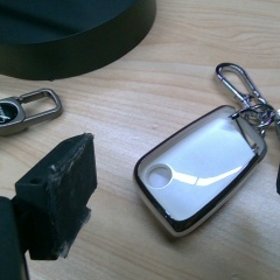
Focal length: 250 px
Let's figure out how wide the white fob at (200, 169) is. Use mm. 41 mm.
What's the range from the camera to the white fob at (200, 169), in mm? 122 mm.
